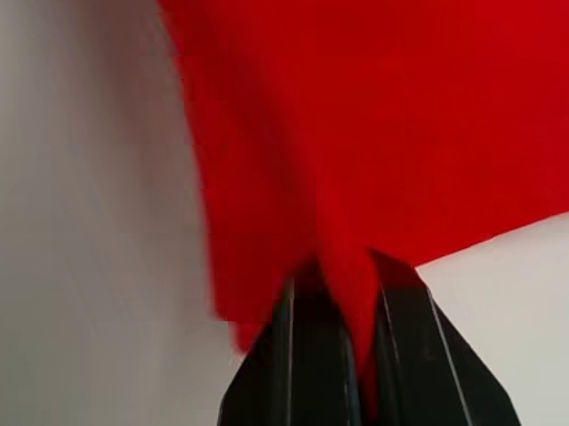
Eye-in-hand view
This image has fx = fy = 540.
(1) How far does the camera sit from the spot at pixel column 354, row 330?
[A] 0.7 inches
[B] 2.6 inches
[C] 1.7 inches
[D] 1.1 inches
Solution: B
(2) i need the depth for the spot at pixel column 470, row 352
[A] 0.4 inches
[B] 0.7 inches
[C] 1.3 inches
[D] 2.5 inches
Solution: D
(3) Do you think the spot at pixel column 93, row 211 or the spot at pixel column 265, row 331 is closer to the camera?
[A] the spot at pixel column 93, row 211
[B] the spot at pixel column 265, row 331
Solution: B
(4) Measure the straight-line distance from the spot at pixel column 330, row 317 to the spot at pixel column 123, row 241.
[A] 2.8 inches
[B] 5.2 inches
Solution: A
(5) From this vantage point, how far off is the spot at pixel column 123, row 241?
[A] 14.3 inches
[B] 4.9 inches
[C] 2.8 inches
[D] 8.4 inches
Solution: B
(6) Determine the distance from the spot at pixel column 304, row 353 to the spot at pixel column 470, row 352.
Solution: 0.8 inches.
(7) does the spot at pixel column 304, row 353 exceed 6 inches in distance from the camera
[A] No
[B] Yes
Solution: A
